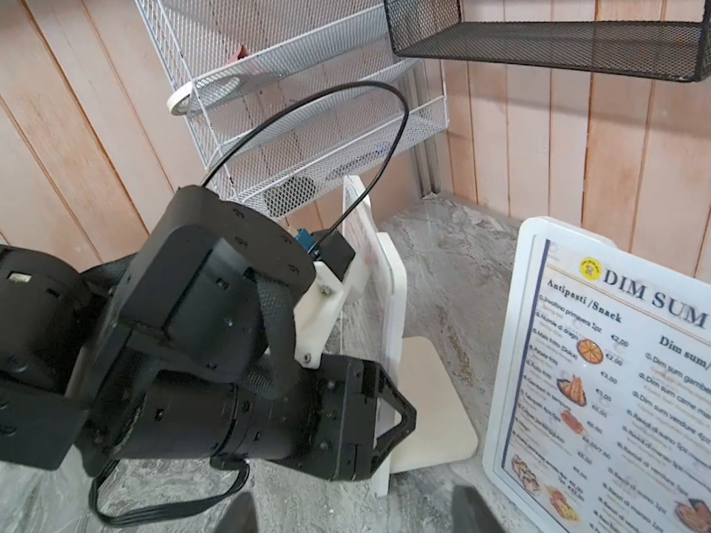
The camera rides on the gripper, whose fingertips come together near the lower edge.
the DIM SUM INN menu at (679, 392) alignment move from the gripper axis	16.8 cm to the right, 8.1 cm down
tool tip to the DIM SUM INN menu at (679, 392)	22.5 cm
